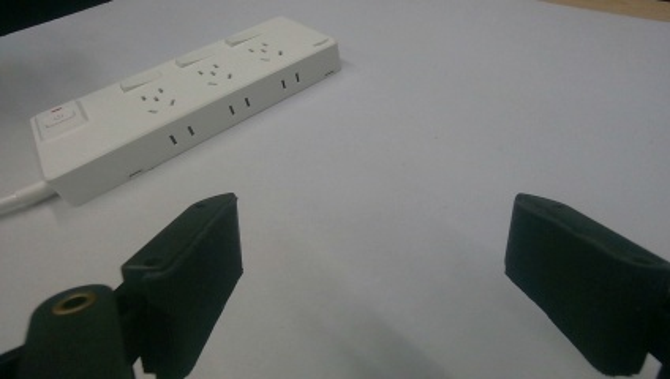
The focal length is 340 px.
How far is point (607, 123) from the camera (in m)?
0.20
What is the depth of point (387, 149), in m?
0.21
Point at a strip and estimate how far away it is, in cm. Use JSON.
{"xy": [187, 98], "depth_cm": 23.5}
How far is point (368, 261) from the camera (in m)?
0.16
